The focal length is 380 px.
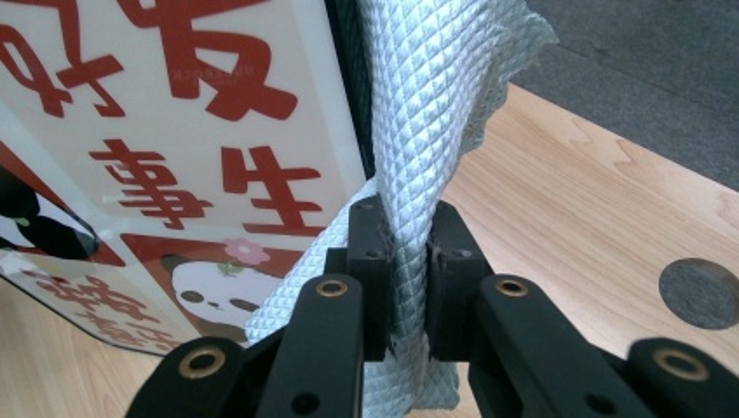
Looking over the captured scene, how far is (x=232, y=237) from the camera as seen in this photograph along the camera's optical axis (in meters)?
0.160

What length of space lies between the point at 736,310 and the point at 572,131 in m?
0.173

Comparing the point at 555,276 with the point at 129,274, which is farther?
the point at 555,276

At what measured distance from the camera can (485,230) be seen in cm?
31.5

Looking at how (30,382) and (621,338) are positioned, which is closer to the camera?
(621,338)

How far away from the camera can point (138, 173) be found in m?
0.143

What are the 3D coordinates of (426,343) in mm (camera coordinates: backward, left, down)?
(-89, -14, 32)

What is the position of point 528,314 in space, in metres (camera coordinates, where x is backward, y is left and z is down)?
(-0.063, -0.027, 0.018)

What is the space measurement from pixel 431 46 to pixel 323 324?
5.6 cm

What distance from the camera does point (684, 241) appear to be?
0.904ft

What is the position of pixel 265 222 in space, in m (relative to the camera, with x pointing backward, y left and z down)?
(-0.147, 0.040, 0.005)

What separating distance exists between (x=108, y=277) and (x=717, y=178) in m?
1.207

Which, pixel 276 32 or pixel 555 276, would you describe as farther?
pixel 555 276

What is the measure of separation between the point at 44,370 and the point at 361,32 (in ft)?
1.509

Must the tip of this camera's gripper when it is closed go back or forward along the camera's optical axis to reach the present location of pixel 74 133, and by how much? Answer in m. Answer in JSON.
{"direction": "forward", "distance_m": 0.022}

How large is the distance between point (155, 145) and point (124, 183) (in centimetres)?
3.5

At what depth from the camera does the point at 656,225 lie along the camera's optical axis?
28.5 centimetres

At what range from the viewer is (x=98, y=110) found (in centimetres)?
12.3

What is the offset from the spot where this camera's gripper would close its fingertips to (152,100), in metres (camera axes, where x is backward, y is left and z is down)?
(-0.002, 0.074, -0.040)

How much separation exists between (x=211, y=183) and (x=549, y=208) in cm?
26.9

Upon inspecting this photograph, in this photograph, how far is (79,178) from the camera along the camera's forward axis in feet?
0.509

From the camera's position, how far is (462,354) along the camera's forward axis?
0.263 feet

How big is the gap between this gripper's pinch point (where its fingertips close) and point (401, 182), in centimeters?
3.2

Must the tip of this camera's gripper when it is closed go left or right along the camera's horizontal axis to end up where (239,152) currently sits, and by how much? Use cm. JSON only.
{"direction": "left", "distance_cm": 5.0}

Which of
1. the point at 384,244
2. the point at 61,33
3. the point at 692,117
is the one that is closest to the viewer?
the point at 384,244

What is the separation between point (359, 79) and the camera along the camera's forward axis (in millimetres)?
96

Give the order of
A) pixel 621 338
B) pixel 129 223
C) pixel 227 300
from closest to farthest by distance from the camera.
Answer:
pixel 129 223 < pixel 227 300 < pixel 621 338
